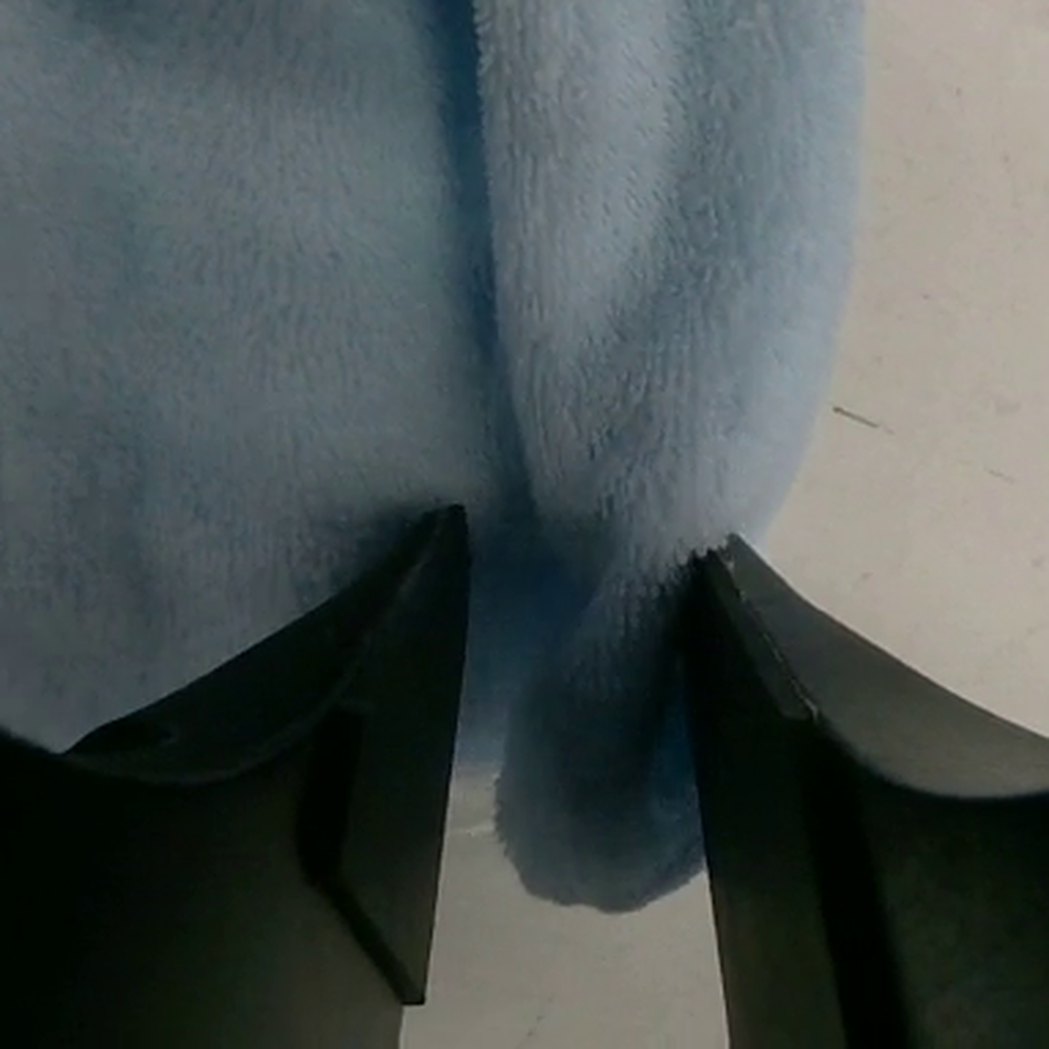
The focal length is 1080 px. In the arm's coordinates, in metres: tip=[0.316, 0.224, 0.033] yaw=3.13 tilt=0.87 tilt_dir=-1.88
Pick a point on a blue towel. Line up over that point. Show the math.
Blue towel: at (209, 184)
Going straight down, the gripper lands at: (570, 538)
Offset right in the image ~ -0.047 m
Offset up in the image ~ 0.048 m
Image right, in the arm's axes = (cos(yaw), sin(yaw)) = (cos(3.13), sin(3.13)) = (-1.000, 0.012)
Image up, in the arm's axes = (-sin(yaw), cos(yaw)) = (-0.012, -1.000)
Move = offset right * image right + offset up * image up = -0.047 * (-1.000, 0.012) + 0.048 * (-0.012, -1.000) = (0.046, -0.049) m
New position = tip + move = (0.316, 0.224) + (0.046, -0.049) = (0.362, 0.175) m
Distance to move = sqrt(0.046**2 + (-0.049)**2) = 0.067 m
Lined up to begin with (within 0.02 m)? 0.067 >= 0.02, so no
